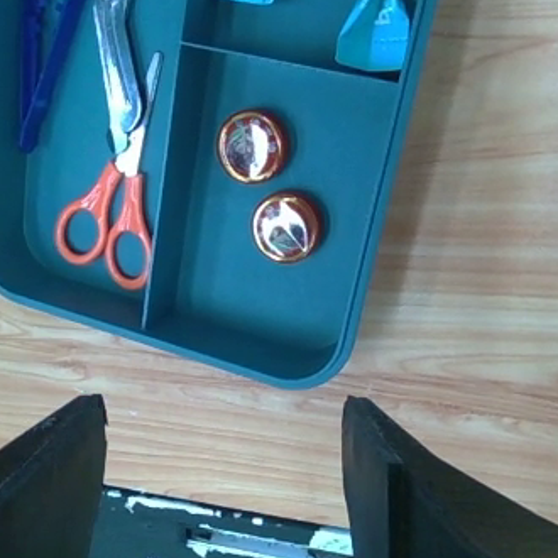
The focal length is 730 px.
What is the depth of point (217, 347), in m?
0.272
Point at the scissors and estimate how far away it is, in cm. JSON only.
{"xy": [120, 175], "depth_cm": 28.5}
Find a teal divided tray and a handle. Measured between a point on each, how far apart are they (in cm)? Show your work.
Teal divided tray: at (254, 315), depth ≈ 28.4 cm
Handle: at (129, 225), depth ≈ 28.8 cm
Gap in the image plane ≈ 6.1 cm
Depth gap = 28.8 - 28.4 = 0.4 cm
Distance = √(gap in the image plane² + depth gap²) = √(6.1² + 0.4²) = 6.1 cm
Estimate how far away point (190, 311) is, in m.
0.292
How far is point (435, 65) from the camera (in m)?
0.237
